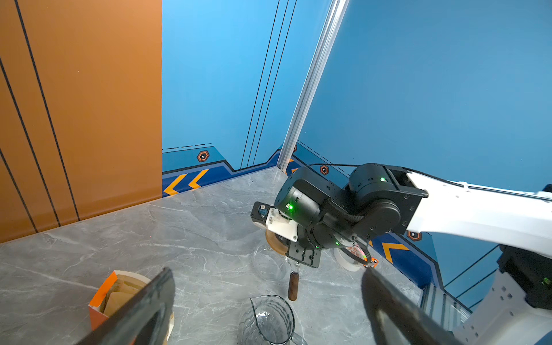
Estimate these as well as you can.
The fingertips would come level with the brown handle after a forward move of 235 millimetres.
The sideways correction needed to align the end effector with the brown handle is 62 millimetres to the right.
